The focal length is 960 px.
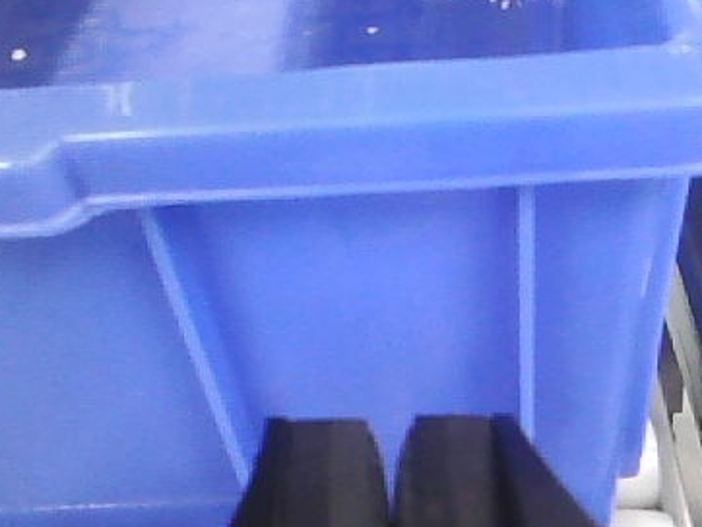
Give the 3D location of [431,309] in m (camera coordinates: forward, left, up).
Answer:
(0.197, -0.016, -0.009)

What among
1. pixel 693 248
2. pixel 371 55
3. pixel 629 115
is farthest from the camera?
pixel 371 55

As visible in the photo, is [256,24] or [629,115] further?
[256,24]

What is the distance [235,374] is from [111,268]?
4.1 cm

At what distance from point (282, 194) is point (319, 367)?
6.1 centimetres

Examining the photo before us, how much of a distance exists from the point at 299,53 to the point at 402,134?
35.2cm

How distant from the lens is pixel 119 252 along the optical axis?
0.18 meters

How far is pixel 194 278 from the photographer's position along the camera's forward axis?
0.628ft

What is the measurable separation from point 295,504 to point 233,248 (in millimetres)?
97

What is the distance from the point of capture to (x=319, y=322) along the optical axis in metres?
0.20

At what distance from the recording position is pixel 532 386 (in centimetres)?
20.8

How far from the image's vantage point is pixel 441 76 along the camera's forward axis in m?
0.16

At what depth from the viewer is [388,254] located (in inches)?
7.33

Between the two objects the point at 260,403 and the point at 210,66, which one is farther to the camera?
the point at 210,66

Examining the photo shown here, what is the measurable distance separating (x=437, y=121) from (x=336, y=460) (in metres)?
0.07

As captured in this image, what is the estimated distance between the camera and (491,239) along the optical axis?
0.594ft

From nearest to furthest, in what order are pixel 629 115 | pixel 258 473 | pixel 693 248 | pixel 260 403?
pixel 258 473, pixel 629 115, pixel 260 403, pixel 693 248

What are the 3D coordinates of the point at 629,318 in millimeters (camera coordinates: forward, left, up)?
(198, -58, -11)

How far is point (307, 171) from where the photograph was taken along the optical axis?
0.16m

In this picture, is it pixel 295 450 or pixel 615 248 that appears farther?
pixel 615 248

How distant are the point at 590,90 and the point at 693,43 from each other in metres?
0.02

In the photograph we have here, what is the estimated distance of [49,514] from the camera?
255mm

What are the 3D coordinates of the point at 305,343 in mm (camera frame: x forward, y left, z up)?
(207, 10, -17)
